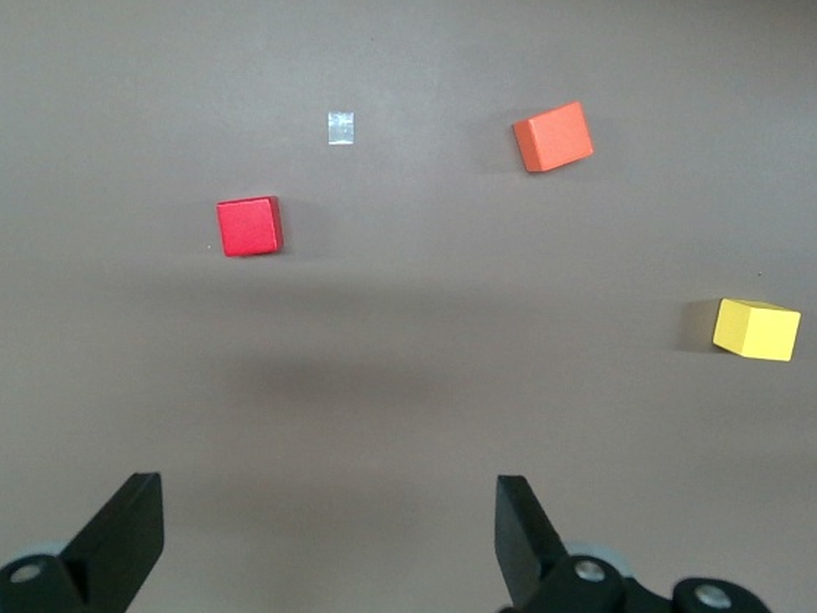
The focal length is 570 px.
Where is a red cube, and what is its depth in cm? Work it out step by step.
Location: (250, 227)
Edge pixels: (220, 231), (280, 223)
Size in pixels = sqrt((280 - 220)^2 + (231 - 223)^2) = 61 px
True size ≈ 5.6 cm
Depth = focal length * true size / size in pixels = 570 * 5.6 / 61 = 52.3 cm
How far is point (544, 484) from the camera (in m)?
0.62
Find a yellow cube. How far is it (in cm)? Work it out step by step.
Location: (756, 329)
Edge pixels: (749, 357), (761, 302)
Size in pixels = sqrt((761 - 749)^2 + (357 - 302)^2) = 56 px
True size ≈ 5.4 cm
Depth = focal length * true size / size in pixels = 570 * 5.4 / 56 = 55.0 cm
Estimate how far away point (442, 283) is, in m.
0.57
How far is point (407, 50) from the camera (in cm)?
53.1
